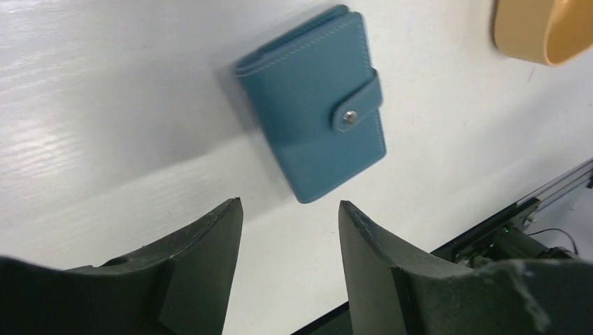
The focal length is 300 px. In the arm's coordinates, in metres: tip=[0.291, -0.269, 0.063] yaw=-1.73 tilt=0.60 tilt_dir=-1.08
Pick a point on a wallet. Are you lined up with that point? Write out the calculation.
Wallet: pixel (308, 77)
Going straight down, the gripper lands at: (251, 157)
Offset right in the picture ≈ 0.028 m
Offset up in the picture ≈ 0.051 m
Picture right, in the arm's axes = (cos(yaw), sin(yaw)) = (cos(-1.73), sin(-1.73)) = (-0.159, -0.987)
Picture up, in the arm's axes = (-sin(yaw), cos(yaw)) = (0.987, -0.159)
Move = offset right · picture right + offset up · picture up = 0.028 · (-0.159, -0.987) + 0.051 · (0.987, -0.159) = (0.046, -0.036) m
New position = tip + move = (0.291, -0.269) + (0.046, -0.036) = (0.337, -0.305) m
Length of the move = √(0.046² + (-0.036)²) = 0.058 m
Lined up (within 0.02 m)? 0.058 ≥ 0.02, so no
